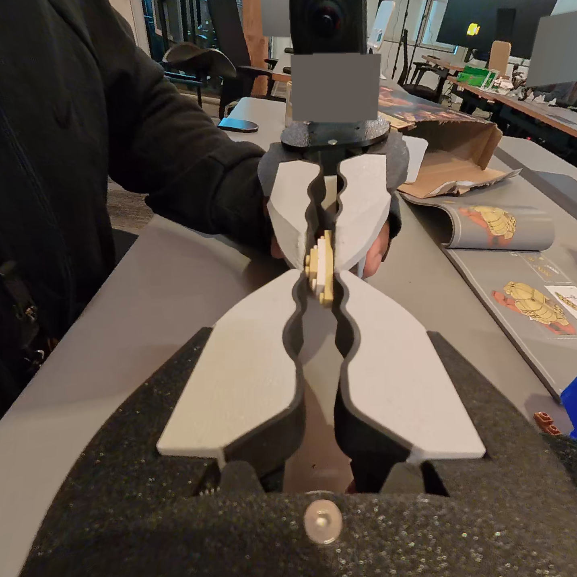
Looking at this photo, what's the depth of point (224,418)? About 7.0 cm
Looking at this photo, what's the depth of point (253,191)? About 29.2 cm
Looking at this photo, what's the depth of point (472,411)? About 6.7 cm
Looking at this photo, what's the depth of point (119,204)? About 203.8 cm
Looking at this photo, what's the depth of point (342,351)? About 10.4 cm
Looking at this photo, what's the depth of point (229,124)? About 60.6 cm
